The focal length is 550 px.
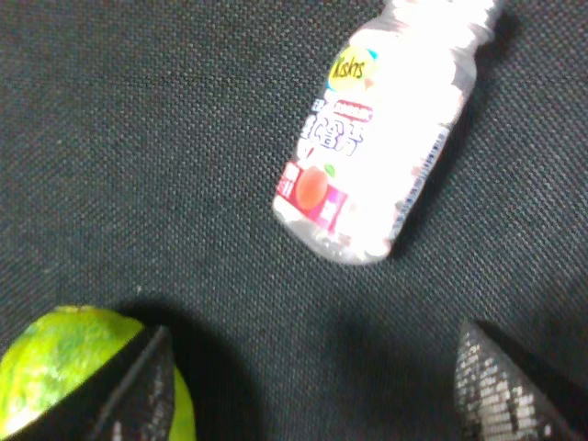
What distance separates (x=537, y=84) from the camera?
17.7cm

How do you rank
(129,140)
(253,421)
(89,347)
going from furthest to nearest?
(253,421) → (129,140) → (89,347)

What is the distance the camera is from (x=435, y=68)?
0.146m

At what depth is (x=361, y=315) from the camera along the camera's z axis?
0.196m

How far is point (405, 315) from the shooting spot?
0.641 feet

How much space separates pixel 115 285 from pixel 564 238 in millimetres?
155

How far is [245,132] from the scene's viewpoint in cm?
18.2

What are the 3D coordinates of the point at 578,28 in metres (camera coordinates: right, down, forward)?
(0.089, -0.061, 0.173)

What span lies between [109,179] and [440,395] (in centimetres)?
13.9

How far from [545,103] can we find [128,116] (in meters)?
0.134

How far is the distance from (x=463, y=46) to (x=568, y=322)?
0.107m

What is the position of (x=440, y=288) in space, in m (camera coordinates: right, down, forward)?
(0.052, 0.022, 0.193)

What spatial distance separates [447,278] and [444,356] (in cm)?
2.9

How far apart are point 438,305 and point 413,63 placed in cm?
8.8

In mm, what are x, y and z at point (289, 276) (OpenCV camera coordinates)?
(-1, 18, 193)

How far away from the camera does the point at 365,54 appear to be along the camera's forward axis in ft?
0.489

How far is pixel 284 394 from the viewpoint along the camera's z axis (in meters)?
0.204

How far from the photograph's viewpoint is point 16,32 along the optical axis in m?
0.176

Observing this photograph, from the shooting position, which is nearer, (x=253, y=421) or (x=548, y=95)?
(x=548, y=95)

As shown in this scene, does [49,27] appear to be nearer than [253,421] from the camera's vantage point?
Yes

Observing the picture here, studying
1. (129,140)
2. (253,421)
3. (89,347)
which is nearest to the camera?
(89,347)

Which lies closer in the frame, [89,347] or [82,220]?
[89,347]

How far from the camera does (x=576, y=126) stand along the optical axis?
0.590 feet
